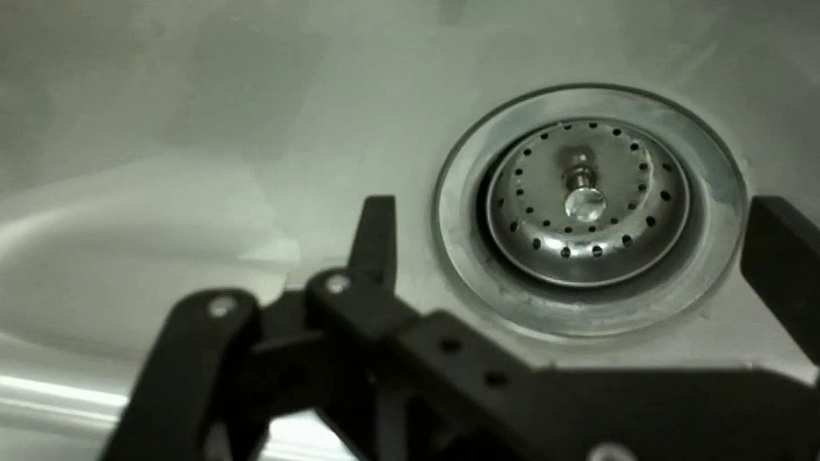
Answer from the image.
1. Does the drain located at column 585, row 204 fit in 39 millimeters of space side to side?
no
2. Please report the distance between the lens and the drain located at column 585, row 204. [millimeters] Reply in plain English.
About 254 millimeters from the camera.
